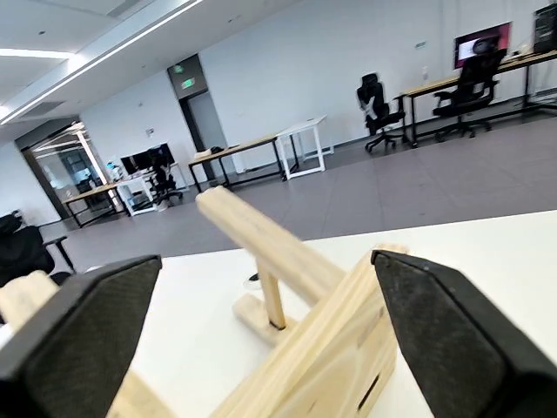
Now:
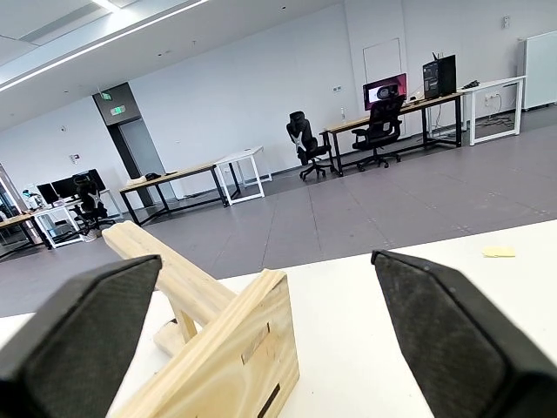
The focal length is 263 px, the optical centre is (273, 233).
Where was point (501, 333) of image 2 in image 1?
on the gripper
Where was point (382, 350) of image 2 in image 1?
hidden
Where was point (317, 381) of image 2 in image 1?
hidden
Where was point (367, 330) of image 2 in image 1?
hidden
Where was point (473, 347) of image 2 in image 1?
on the gripper
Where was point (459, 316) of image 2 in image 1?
on the gripper
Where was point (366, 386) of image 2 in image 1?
hidden
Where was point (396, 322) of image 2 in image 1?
on the gripper
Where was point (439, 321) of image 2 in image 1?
on the gripper
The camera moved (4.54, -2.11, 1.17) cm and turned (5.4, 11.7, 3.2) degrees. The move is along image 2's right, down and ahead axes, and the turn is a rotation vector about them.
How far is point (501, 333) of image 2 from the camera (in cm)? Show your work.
Same point in image 1: it moves with the camera, so can't triangulate
Depth ≈ 5.2 cm
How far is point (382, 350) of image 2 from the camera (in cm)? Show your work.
Same point in image 1: hidden, so can't triangulate
Depth ≈ 28.6 cm
